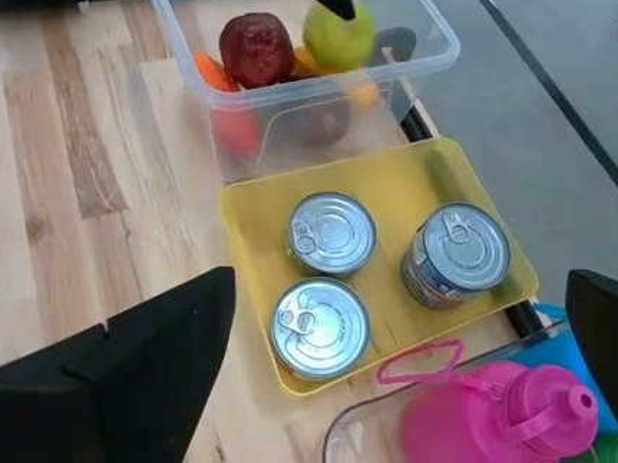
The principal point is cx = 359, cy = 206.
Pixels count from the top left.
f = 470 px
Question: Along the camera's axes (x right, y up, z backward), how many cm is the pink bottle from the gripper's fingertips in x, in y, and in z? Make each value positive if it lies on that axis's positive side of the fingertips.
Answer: 7.7, -10.2, -17.1

